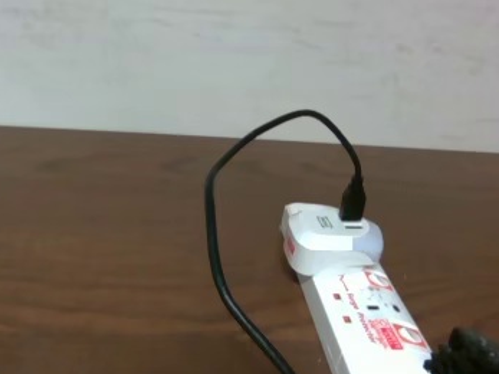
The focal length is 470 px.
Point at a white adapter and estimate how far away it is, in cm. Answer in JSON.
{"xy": [374, 344], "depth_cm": 29.3}
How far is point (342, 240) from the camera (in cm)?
33.9
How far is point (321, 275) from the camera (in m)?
0.348
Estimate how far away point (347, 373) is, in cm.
28.0
